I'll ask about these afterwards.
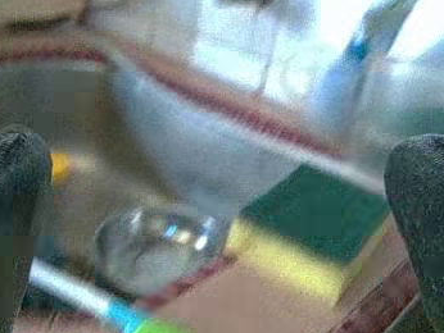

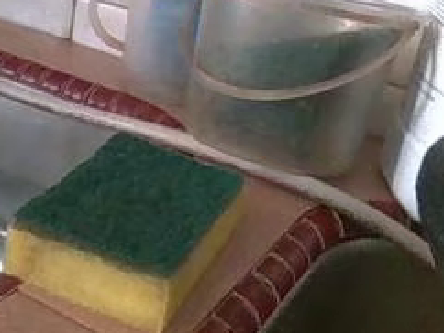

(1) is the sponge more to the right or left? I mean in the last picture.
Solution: Left
